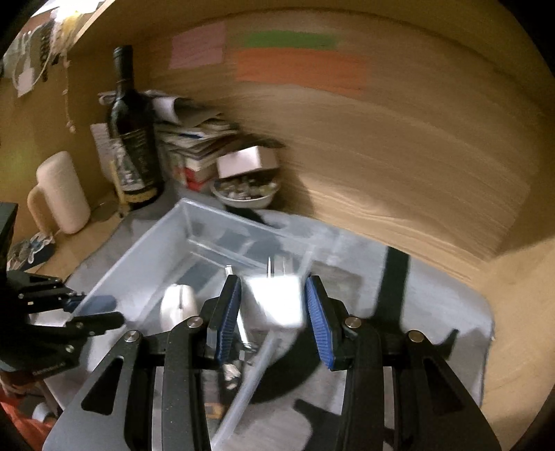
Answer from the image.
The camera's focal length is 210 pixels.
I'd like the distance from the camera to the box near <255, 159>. Roughly 28.9 centimetres.
